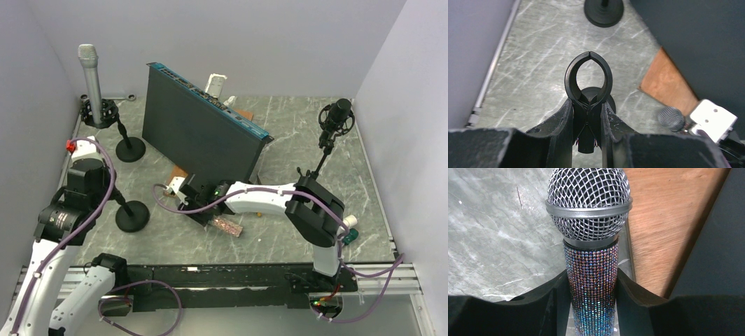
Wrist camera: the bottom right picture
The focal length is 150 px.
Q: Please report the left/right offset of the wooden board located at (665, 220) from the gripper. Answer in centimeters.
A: Around 6.6 centimeters to the right.
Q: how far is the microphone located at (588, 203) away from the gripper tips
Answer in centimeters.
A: That's about 8.4 centimeters.
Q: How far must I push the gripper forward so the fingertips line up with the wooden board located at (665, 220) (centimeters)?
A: Around 2.9 centimeters to go.
